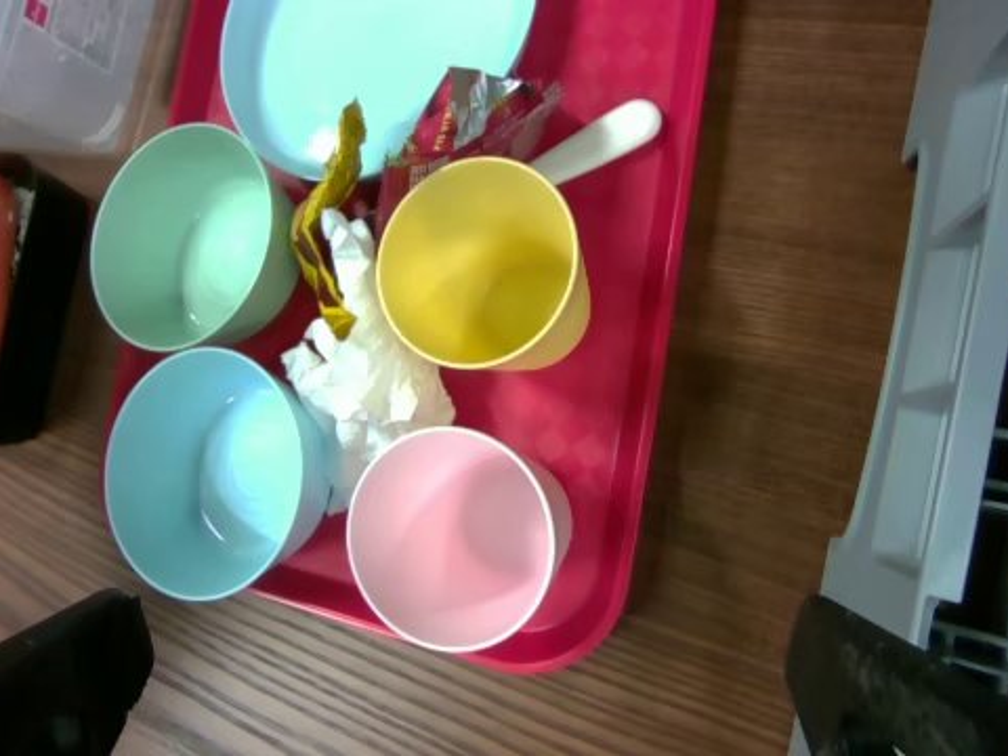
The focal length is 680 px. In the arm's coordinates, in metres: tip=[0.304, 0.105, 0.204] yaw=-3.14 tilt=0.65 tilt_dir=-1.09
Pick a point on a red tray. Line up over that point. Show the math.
Red tray: pixel (624, 49)
Where the gripper would land: (621, 526)
Error right in the picture ≈ 0.006 m
Error up in the picture ≈ 0.219 m
Picture right, in the arm's axes = (cos(yaw), sin(yaw)) = (cos(-3.14), sin(-3.14)) = (-1.000, -0.002)
Picture up, in the arm's axes = (-sin(yaw), cos(yaw)) = (0.002, -1.000)
Move = error right · picture right + error up · picture up = 0.006 · (-1.000, -0.002) + 0.219 · (0.002, -1.000) = (-0.006, -0.219) m
Target = tip + move = (0.304, 0.105) + (-0.006, -0.219) = (0.298, -0.114) m
Distance to move = √((-0.006)² + (-0.219)²) = 0.219 m
Lined up to begin with (within 0.02 m)? 0.219 ≥ 0.02, so no
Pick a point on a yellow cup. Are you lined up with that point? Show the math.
Yellow cup: pixel (479, 269)
Where the gripper would land: (621, 526)
Error right in the picture ≈ -0.058 m
Error up in the picture ≈ 0.110 m
Picture right, in the arm's axes = (cos(yaw), sin(yaw)) = (cos(-3.14), sin(-3.14)) = (-1.000, -0.002)
Picture up, in the arm's axes = (-sin(yaw), cos(yaw)) = (0.002, -1.000)
Move = error right · picture right + error up · picture up = -0.058 · (-1.000, -0.002) + 0.110 · (0.002, -1.000) = (0.058, -0.110) m
Target = tip + move = (0.304, 0.105) + (0.058, -0.110) = (0.362, -0.005) m
Distance to move = √(0.058² + (-0.110)²) = 0.124 m
Lined up (within 0.02 m)? 0.124 ≥ 0.02, so no
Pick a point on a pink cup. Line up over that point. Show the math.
Pink cup: pixel (460, 511)
Where the gripper would land: (621, 526)
Error right in the picture ≈ -0.071 m
Error up in the picture ≈ 0.004 m
Picture right, in the arm's axes = (cos(yaw), sin(yaw)) = (cos(-3.14), sin(-3.14)) = (-1.000, -0.002)
Picture up, in the arm's axes = (-sin(yaw), cos(yaw)) = (0.002, -1.000)
Move = error right · picture right + error up · picture up = -0.071 · (-1.000, -0.002) + 0.004 · (0.002, -1.000) = (0.071, -0.004) m
Target = tip + move = (0.304, 0.105) + (0.071, -0.004) = (0.375, 0.101) m
Distance to move = √(0.071² + (-0.004)²) = 0.071 m
Lined up to begin with (within 0.02 m)? 0.071 ≥ 0.02, so no
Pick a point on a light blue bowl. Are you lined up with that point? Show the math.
Light blue bowl: pixel (213, 463)
Where the gripper would land: (621, 526)
Error right in the picture ≈ -0.222 m
Error up in the picture ≈ 0.025 m
Picture right, in the arm's axes = (cos(yaw), sin(yaw)) = (cos(-3.14), sin(-3.14)) = (-1.000, -0.002)
Picture up, in the arm's axes = (-sin(yaw), cos(yaw)) = (0.002, -1.000)
Move = error right · picture right + error up · picture up = -0.222 · (-1.000, -0.002) + 0.025 · (0.002, -1.000) = (0.222, -0.025) m
Target = tip + move = (0.304, 0.105) + (0.222, -0.025) = (0.526, 0.080) m
Distance to move = √(0.222² + (-0.025)²) = 0.223 m
Lined up (within 0.02 m)? 0.223 ≥ 0.02, so no
